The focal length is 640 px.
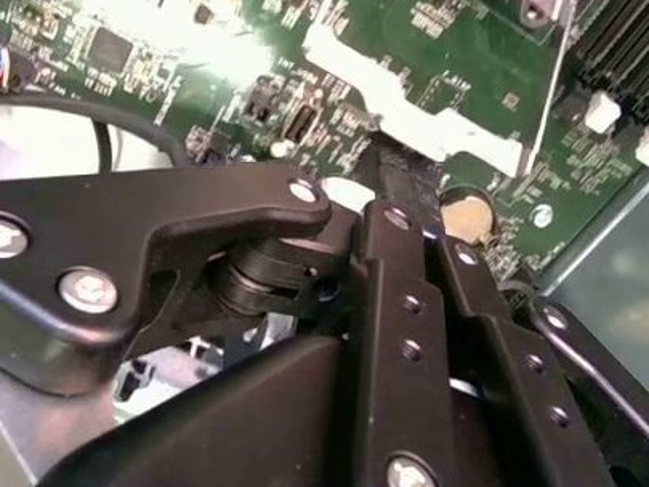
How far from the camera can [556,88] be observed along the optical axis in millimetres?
190

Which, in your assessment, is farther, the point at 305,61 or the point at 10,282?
the point at 305,61

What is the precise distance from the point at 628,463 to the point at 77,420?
8.3cm

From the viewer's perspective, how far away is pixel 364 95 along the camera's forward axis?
0.19 m

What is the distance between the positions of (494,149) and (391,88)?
3.9 cm

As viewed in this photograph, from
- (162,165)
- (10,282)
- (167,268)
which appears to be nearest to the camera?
(10,282)

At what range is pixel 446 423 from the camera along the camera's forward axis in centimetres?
7.3

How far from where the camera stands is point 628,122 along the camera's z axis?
0.18 meters

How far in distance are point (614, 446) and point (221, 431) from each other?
0.229 feet

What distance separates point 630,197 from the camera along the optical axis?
204 millimetres

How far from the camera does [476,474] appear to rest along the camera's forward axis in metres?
0.08

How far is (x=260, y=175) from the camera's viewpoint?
0.11 meters

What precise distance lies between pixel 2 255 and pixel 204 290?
0.04 metres

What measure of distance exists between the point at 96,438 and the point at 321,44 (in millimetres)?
144

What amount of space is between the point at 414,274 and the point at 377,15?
3.99 inches

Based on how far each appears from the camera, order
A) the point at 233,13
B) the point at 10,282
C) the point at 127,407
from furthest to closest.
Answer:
the point at 233,13 > the point at 127,407 > the point at 10,282

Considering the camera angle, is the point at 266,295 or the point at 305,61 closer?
the point at 266,295

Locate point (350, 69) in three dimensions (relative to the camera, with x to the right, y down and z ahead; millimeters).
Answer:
(8, -51, 186)

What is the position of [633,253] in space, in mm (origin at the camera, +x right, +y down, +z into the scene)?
(96, 3, 195)

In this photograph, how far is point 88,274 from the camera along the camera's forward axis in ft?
0.24

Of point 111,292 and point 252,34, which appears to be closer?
point 111,292

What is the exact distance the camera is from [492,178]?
0.682ft

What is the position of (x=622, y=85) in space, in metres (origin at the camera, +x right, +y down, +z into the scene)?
(0.088, -0.046, 0.182)
